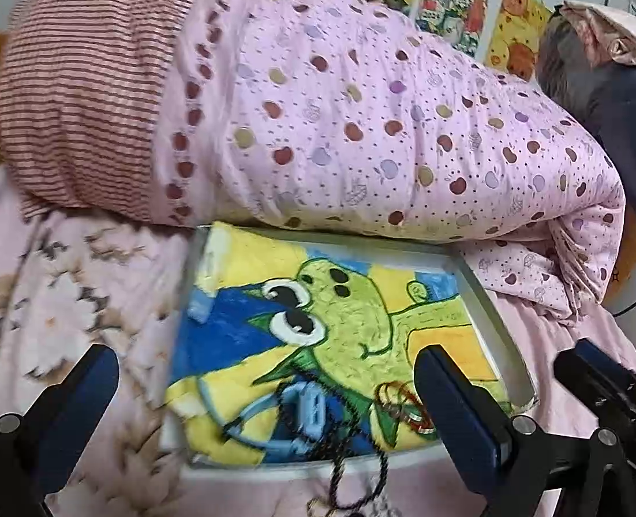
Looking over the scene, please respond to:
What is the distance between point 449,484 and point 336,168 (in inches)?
12.46

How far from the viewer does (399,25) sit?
40.1cm

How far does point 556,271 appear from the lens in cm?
48.6

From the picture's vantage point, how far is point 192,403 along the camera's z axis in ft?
0.699

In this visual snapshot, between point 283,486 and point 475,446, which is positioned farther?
point 283,486

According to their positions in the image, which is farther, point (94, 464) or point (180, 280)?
point (180, 280)

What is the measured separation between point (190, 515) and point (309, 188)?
29.9 centimetres

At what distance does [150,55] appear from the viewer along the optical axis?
0.901 feet

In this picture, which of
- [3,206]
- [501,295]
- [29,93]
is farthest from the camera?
[501,295]

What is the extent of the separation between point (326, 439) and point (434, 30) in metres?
1.153

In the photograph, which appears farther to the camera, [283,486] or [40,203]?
[40,203]

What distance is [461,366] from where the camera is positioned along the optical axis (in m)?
0.362

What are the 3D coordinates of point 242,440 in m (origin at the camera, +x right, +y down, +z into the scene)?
(-0.048, 0.128, 0.220)

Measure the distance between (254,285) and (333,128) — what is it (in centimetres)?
18.1

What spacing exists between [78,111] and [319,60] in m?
0.258

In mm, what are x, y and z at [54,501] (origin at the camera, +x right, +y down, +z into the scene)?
(-167, 170, 146)

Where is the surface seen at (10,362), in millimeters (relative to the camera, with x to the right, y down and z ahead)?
(-241, 89, 195)

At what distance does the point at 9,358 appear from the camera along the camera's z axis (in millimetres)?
196

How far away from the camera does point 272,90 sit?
322 mm

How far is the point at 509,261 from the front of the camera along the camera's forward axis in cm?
47.8

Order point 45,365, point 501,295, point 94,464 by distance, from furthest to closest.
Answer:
point 501,295
point 45,365
point 94,464

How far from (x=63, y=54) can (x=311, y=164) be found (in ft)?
0.954

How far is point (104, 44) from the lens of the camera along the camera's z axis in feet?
0.863
